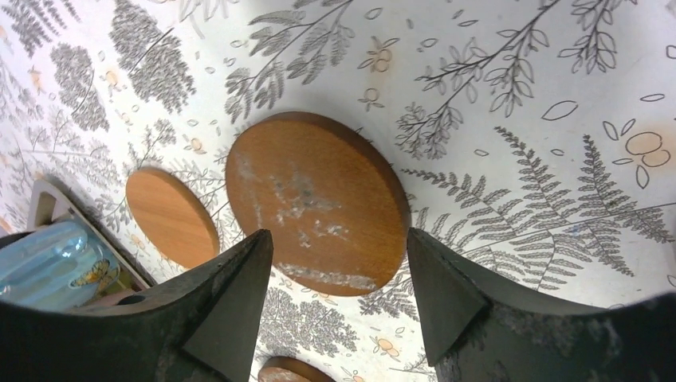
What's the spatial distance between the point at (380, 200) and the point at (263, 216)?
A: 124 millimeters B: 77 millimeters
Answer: B
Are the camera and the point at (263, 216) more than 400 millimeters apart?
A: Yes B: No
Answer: B
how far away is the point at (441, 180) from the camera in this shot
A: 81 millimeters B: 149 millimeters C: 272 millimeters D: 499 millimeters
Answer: B
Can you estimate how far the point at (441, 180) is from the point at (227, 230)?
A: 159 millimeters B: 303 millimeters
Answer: A
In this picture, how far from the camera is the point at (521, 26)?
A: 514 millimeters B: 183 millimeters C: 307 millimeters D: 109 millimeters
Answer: D
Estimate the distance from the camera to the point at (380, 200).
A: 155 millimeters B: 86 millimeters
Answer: A
